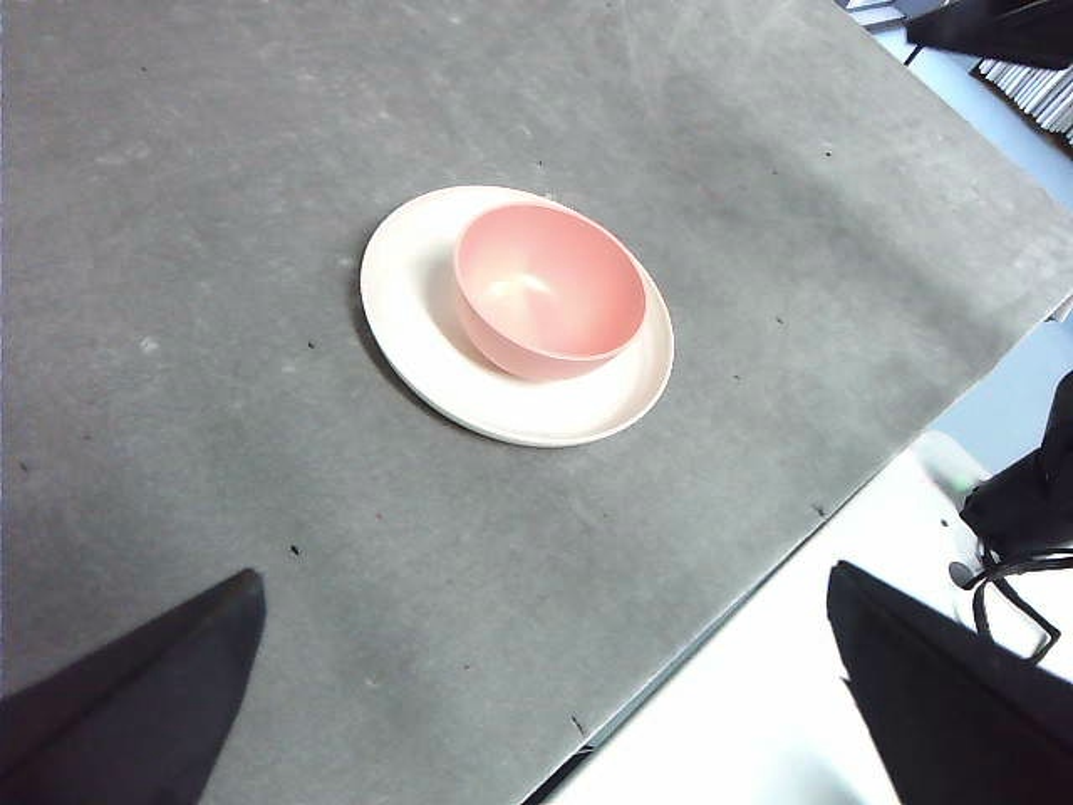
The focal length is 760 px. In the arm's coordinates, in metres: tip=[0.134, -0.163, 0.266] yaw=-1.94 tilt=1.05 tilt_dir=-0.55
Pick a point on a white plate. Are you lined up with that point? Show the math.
White plate: at (408, 275)
Going straight down, the gripper lands: below the image
Offset right in the image ≈ -0.022 m
Offset up in the image ≈ 0.299 m
Image right, in the arm's axes = (cos(yaw), sin(yaw)) = (cos(-1.94), sin(-1.94)) = (-0.361, -0.933)
Image up, in the arm's axes = (-sin(yaw), cos(yaw)) = (0.933, -0.361)
Move = offset right × image right + offset up × image up = -0.022 × (-0.361, -0.933) + 0.299 × (0.933, -0.361) = (0.287, -0.087) m
Target = tip + move = (0.134, -0.163) + (0.287, -0.087) = (0.421, -0.250) m
Length of the move = √(0.287² + (-0.087)²) = 0.300 m
Lined up (within 0.02 m)? 0.300 ≥ 0.02, so no
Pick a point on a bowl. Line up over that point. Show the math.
Bowl: at (549, 285)
Going straight down, the gripper lands: below the image
Offset right in the image ≈ 0.070 m
Offset up in the image ≈ 0.322 m
Image right, in the arm's axes = (cos(yaw), sin(yaw)) = (cos(-1.94), sin(-1.94)) = (-0.361, -0.933)
Image up, in the arm's axes = (-sin(yaw), cos(yaw)) = (0.933, -0.361)
Move = offset right × image right + offset up × image up = 0.070 × (-0.361, -0.933) + 0.322 × (0.933, -0.361) = (0.275, -0.182) m
Target = tip + move = (0.134, -0.163) + (0.275, -0.182) = (0.409, -0.345) m
Length of the move = √(0.275² + (-0.182)²) = 0.330 m
Lined up already (within 0.02 m)? 0.330 ≥ 0.02, so no
